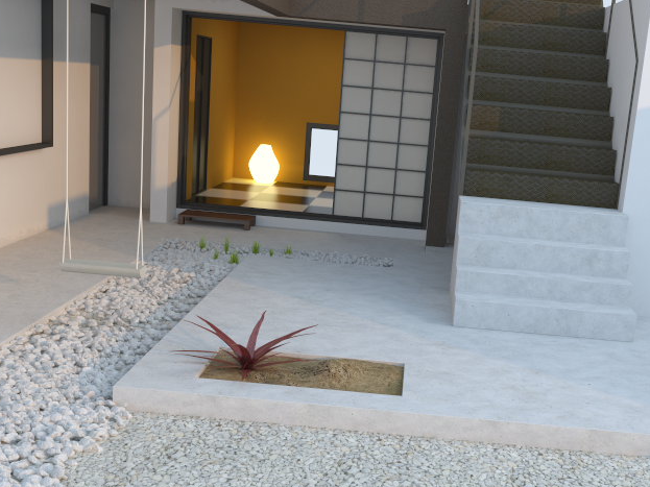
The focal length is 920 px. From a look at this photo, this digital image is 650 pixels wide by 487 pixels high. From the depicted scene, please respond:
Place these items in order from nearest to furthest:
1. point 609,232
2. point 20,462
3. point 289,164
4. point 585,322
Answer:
point 20,462 → point 585,322 → point 609,232 → point 289,164

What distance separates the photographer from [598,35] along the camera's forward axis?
7.50 meters

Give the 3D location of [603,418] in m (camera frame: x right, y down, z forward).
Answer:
(1.34, 0.84, 4.30)

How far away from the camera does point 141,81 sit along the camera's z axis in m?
9.85

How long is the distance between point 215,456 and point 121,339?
1.70 meters

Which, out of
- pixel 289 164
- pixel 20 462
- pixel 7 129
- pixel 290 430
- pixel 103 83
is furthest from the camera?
pixel 289 164

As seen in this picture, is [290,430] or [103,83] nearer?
[290,430]

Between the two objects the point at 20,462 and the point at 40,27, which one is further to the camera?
the point at 40,27

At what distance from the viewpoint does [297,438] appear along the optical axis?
4.15 meters

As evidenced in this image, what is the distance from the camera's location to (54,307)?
5.90 m

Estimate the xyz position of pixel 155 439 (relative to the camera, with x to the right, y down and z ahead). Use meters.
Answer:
(-0.74, 0.86, 4.06)

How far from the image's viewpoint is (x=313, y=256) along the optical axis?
8187mm

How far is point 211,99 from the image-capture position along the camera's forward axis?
10739 mm

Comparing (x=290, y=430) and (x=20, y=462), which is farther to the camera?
(x=290, y=430)

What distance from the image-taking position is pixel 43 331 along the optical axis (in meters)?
5.52

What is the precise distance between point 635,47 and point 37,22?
189 inches

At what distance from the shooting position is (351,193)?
9.46 metres

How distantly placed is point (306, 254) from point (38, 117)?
99.4 inches

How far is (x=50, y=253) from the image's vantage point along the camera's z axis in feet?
24.5

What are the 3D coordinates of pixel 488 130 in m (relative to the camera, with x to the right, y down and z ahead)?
(1.25, -0.86, 7.01)

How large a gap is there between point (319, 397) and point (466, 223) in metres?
2.34

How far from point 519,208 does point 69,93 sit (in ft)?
15.0

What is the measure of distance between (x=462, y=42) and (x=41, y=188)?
155 inches
